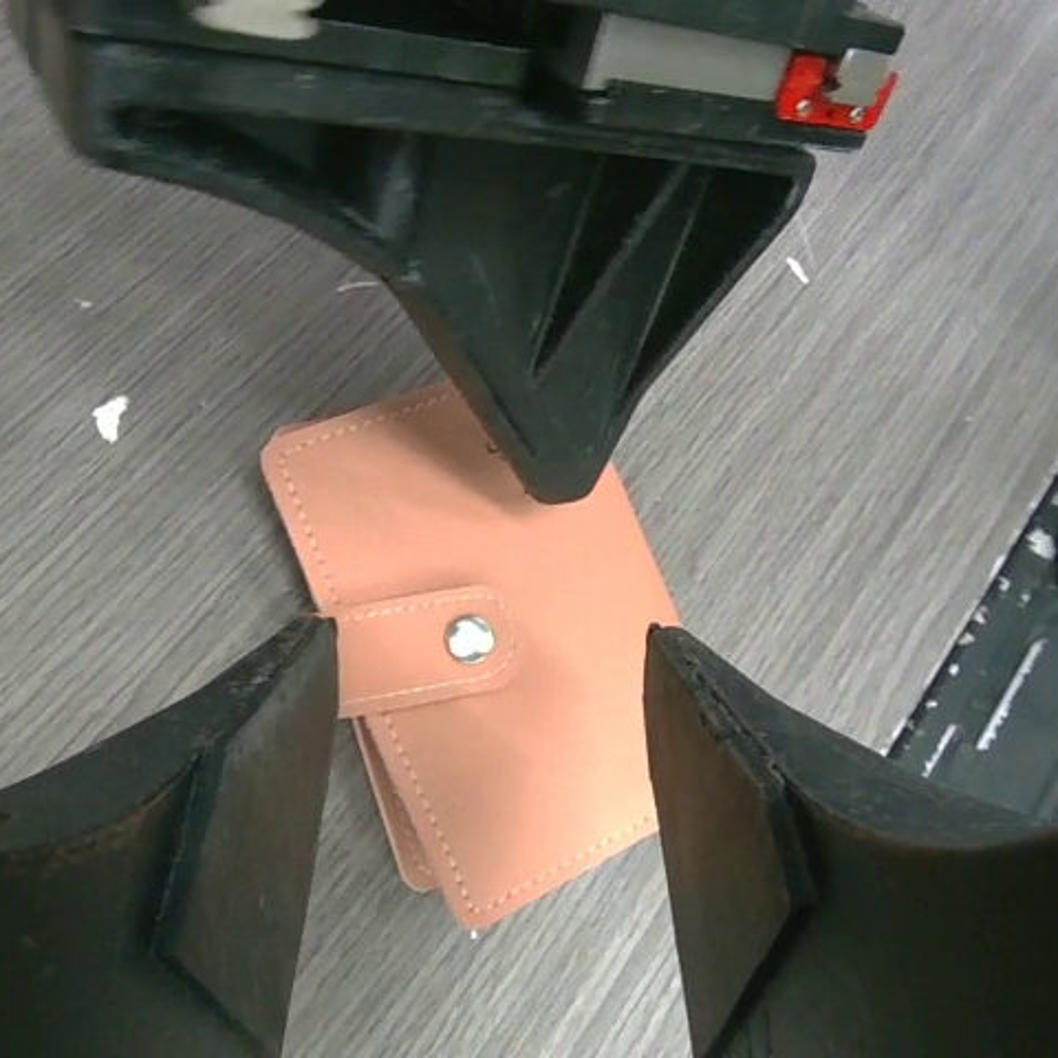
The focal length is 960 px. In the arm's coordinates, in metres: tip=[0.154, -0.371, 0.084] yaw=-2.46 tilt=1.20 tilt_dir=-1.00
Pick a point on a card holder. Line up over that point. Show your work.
Card holder: pixel (488, 594)
Spot straight below the gripper: (434, 687)
Offset right in the picture ≈ 0.011 m
Offset up in the picture ≈ 0.020 m
Picture right, in the arm's axes = (cos(yaw), sin(yaw)) = (cos(-2.46), sin(-2.46)) = (-0.777, -0.630)
Picture up, in the arm's axes = (-sin(yaw), cos(yaw)) = (0.630, -0.777)
Move = offset right × picture right + offset up × picture up = 0.011 × (-0.777, -0.630) + 0.020 × (0.630, -0.777) = (0.004, -0.022) m
Goal = tip + move = (0.154, -0.371) + (0.004, -0.022) = (0.158, -0.393) m
Length of the move = √(0.004² + (-0.022)²) = 0.022 m
Lined up before the move (within 0.02 m)? 0.022 ≥ 0.02, so no
